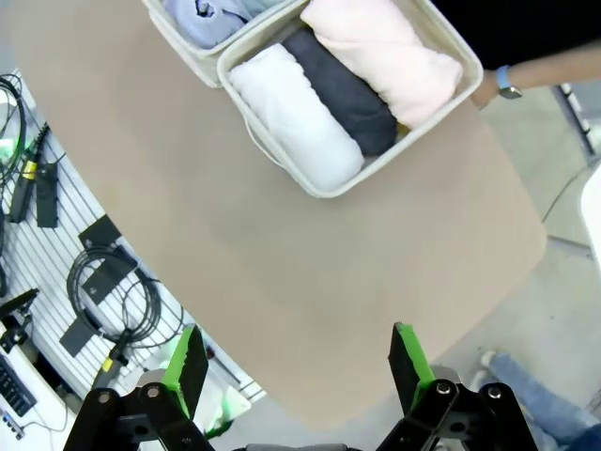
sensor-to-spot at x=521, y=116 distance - 1.401 m
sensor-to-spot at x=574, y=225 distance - 1.508 m
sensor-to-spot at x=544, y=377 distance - 1.654 m
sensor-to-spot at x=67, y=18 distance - 0.445 m
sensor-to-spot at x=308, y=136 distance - 0.418 m
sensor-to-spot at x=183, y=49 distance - 0.454 m
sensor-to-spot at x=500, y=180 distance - 0.522 m
